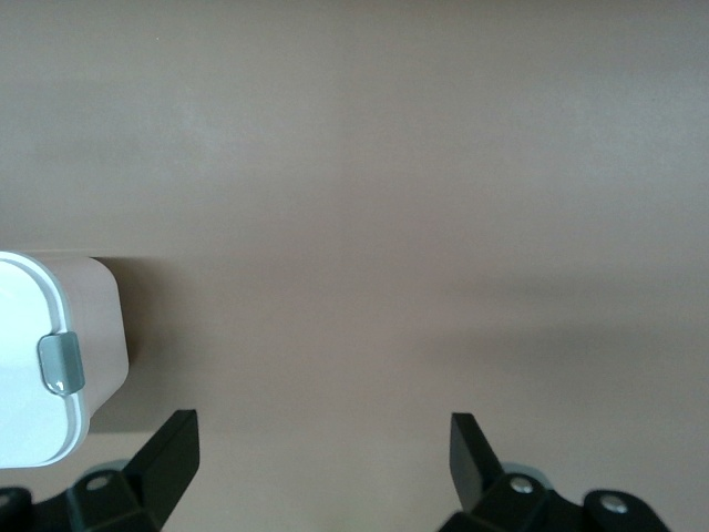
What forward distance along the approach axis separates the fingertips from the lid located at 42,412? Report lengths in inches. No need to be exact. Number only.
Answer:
11
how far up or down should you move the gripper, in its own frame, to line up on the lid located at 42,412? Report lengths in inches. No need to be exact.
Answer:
5 down
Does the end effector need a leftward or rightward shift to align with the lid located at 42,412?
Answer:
left
